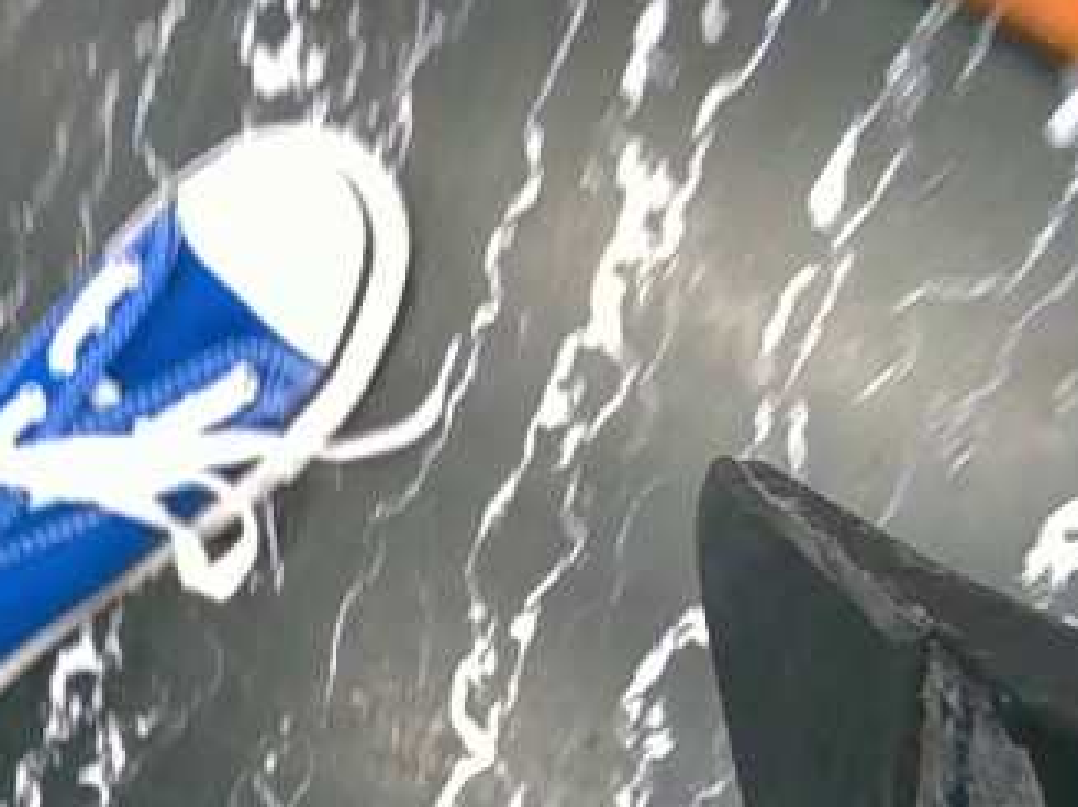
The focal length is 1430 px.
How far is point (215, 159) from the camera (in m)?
0.480
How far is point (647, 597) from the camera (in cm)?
44.1
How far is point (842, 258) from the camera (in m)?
0.436
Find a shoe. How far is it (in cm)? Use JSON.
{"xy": [173, 396], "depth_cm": 42.5}
